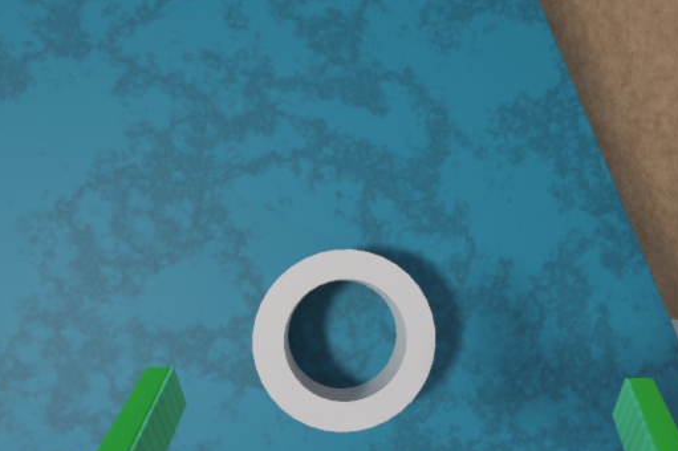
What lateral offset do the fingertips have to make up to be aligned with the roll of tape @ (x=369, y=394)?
0.025 m left
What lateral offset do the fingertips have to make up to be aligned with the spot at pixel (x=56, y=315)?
0.231 m left
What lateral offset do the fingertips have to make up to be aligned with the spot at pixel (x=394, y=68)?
0.014 m left
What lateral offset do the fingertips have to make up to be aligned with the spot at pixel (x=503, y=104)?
0.067 m right
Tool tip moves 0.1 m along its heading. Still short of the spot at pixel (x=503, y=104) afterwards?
Yes
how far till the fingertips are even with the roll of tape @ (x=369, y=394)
0.144 m
